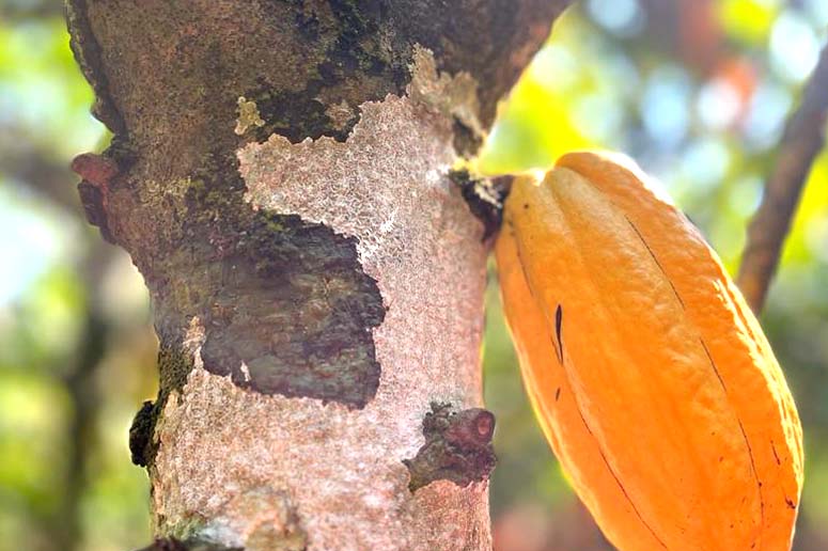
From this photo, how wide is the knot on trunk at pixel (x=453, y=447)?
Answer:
A grasp on the knot on trunk at pixel (x=453, y=447) requires a jaw opening of about 3.3 centimetres.
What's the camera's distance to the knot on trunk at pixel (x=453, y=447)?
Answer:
In this image, the depth of the knot on trunk at pixel (x=453, y=447) is roughly 43.8 centimetres.
